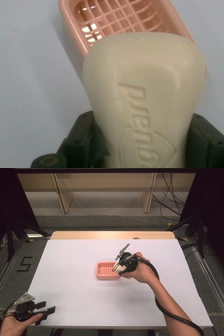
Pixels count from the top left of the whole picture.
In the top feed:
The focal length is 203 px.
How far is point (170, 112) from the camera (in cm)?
8.0
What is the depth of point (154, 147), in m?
0.081
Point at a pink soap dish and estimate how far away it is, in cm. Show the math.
Pixel: (127, 18)
Edge pixels: (67, 31), (175, 10)
Size in the image = sqrt((175 - 67)^2 + (31 - 10)^2) = 110 px
Physical size ≈ 9.3 cm
Distance from the camera = focal length * physical size / size in the image = 203 * 9.3 / 110 = 17.2 cm
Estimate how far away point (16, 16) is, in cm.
17.9
